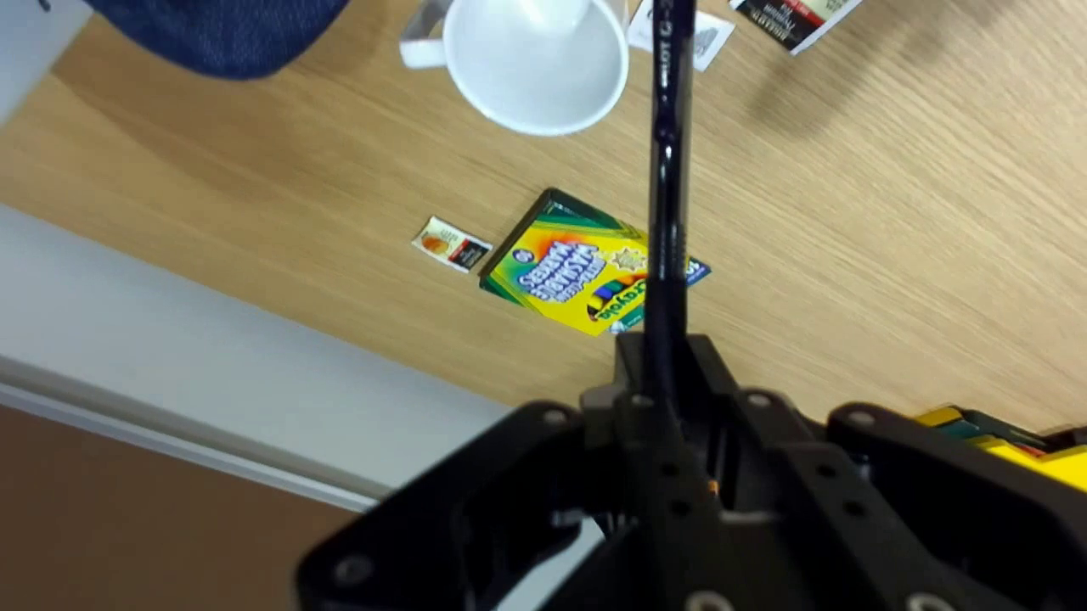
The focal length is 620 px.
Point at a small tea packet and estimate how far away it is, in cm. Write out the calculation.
Pixel: (459, 249)
Endpoints: (421, 231), (479, 260)
Apparent size = √((479 - 421)² + (260 - 231)²) = 65 px
Physical size ≈ 6.3 cm
Depth = focal length × physical size / apparent size = 620 × 6.3 / 65 = 60.1 cm
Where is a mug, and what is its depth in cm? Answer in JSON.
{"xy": [533, 53], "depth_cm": 36.9}
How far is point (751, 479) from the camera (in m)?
0.11
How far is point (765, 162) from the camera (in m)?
0.46
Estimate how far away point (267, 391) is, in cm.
75.1
